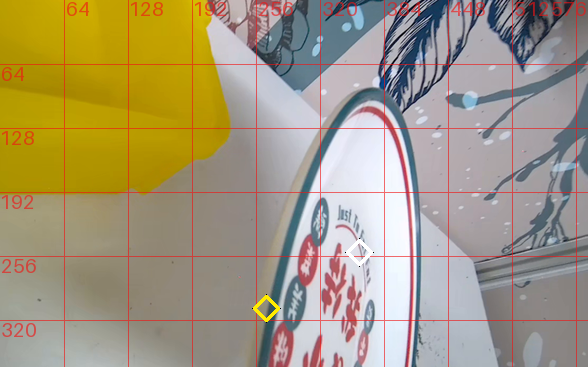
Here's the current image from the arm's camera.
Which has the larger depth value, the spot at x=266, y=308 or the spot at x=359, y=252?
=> The spot at x=359, y=252
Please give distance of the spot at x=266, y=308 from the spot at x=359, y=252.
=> Roughly 11.3 cm
